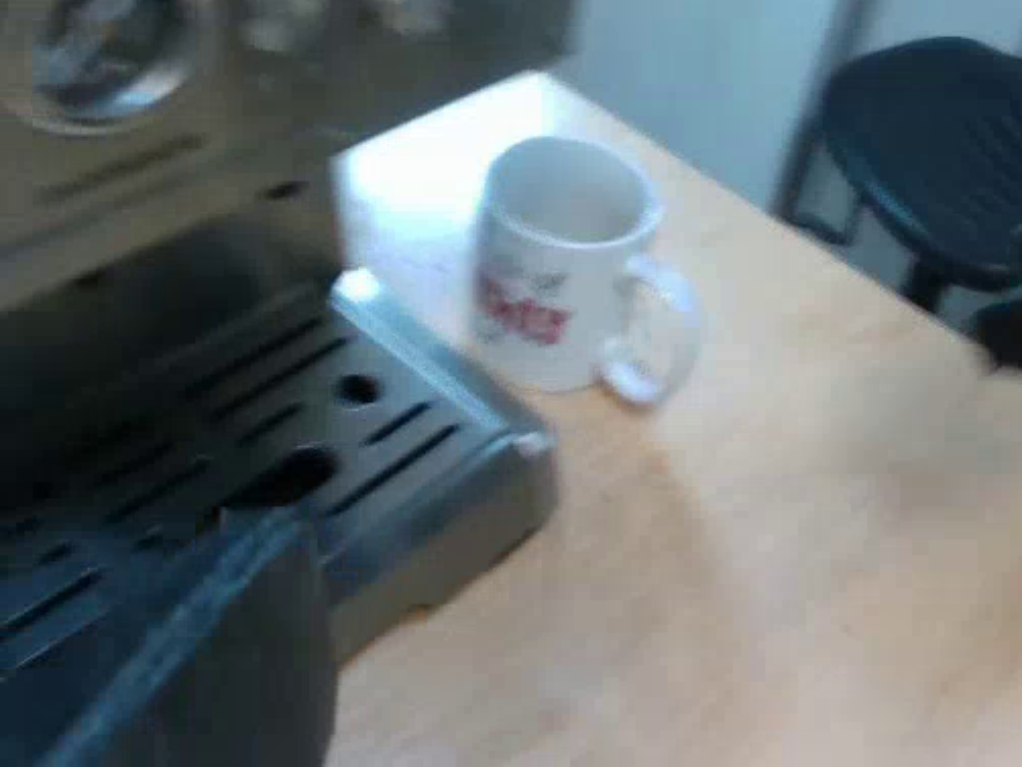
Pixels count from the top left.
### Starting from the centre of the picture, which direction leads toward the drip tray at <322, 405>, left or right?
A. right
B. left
B. left

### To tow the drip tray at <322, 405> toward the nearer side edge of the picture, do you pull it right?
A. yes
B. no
B. no

